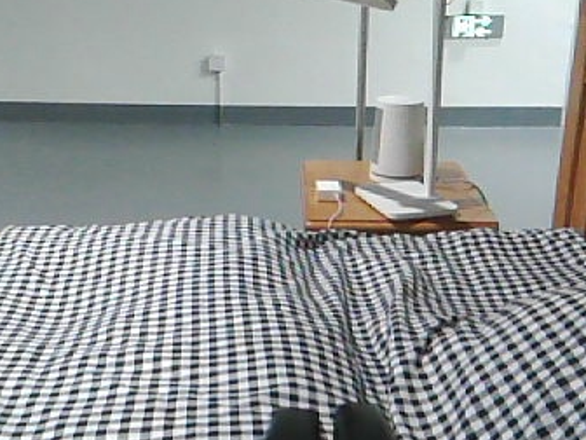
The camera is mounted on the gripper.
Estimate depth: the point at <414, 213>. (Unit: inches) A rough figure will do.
Roughly 68 in.
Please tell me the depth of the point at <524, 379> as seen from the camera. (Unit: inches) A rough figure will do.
34 in or so.
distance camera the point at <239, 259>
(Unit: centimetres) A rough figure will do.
126 cm from the camera.
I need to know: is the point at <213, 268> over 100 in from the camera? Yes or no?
No
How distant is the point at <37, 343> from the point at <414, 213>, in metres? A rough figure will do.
Roughly 0.88 m.
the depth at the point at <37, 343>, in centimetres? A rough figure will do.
Roughly 106 cm.
